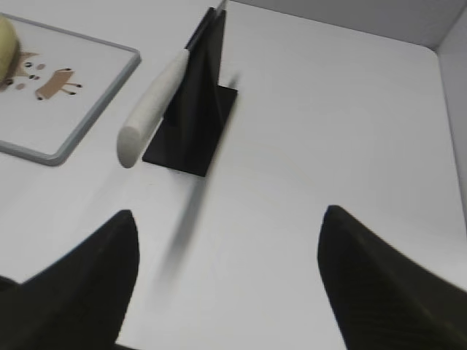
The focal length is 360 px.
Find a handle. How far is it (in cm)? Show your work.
Position in the image: (140, 125)
Opposite edges: (140, 99), (163, 112)
Apparent size = sqrt((163 - 140)^2 + (112 - 99)^2) = 26 px
Real size: about 2.0 cm
Depth = focal length * real size / apparent size = 360 * 2.0 / 26 = 27.7 cm
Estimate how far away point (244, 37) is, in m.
0.59
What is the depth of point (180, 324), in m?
0.32
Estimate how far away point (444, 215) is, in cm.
42.4
